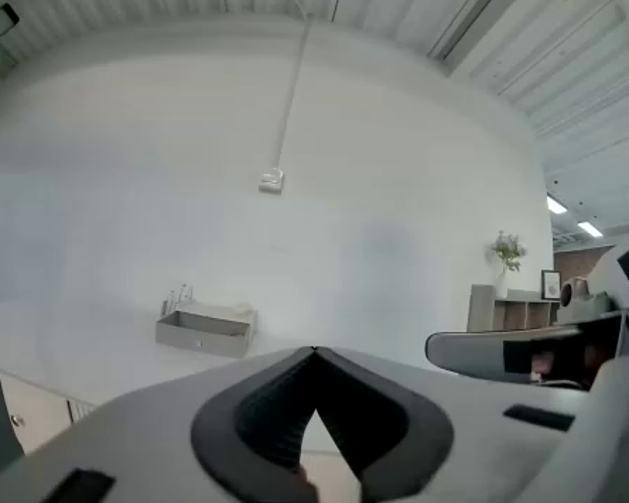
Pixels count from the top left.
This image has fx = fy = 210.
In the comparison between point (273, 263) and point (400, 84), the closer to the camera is point (273, 263).
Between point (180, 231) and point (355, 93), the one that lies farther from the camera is point (355, 93).
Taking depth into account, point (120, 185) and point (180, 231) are 35.8cm apart.
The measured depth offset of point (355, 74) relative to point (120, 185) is 20.5cm.
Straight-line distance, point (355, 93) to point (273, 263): 86.2cm.
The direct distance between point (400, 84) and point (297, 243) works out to 101.6cm.
